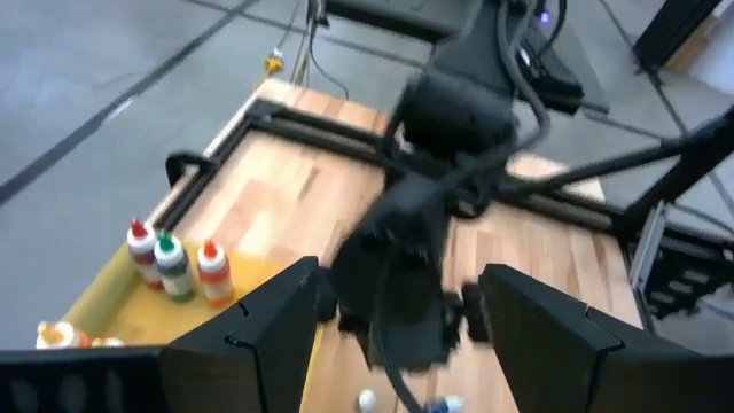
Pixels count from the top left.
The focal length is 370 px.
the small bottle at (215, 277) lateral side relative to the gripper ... Left.
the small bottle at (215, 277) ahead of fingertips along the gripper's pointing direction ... 27.0 cm.
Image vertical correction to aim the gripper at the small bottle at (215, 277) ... Down.
